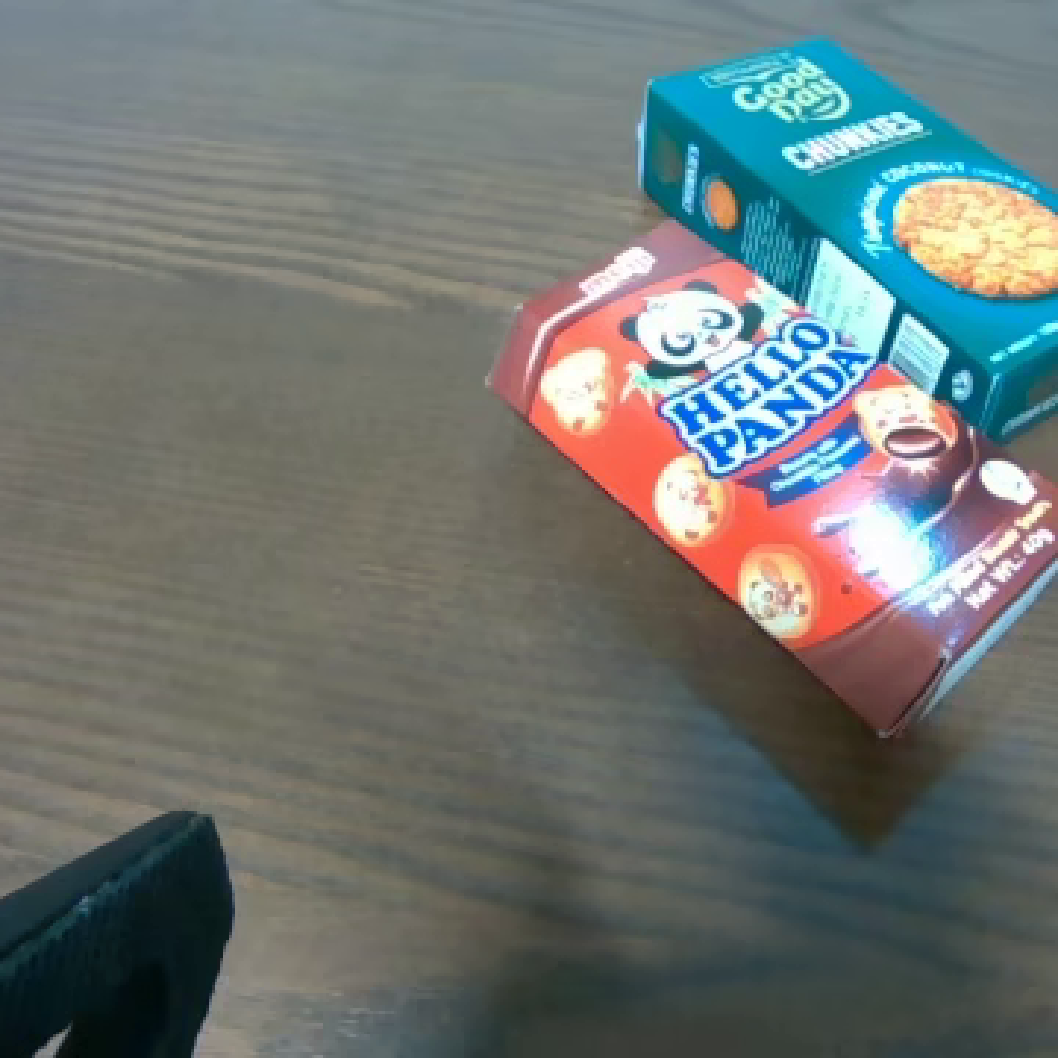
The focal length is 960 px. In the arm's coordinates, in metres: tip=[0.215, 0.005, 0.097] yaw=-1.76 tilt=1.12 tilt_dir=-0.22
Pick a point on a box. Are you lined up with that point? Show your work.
Box: pixel (812, 480)
Where the gripper would land, going straight down: below the image
Gap right in the image ≈ 0.040 m
Gap up in the image ≈ 0.111 m
Image right, in the arm's axes = (cos(yaw), sin(yaw)) = (cos(-1.76), sin(-1.76)) = (-0.188, -0.982)
Image up, in the arm's axes = (-sin(yaw), cos(yaw)) = (0.982, -0.188)
Move = gap right * image right + gap up * image up = 0.040 * (-0.188, -0.982) + 0.111 * (0.982, -0.188) = (0.101, -0.060) m
Goal = tip + move = (0.215, 0.005) + (0.101, -0.060) = (0.316, -0.055) m
Distance to move = sqrt(0.101^2 + (-0.060)^2) = 0.117 m
Lined up (within 0.02 m)? 0.117 >= 0.02, so no
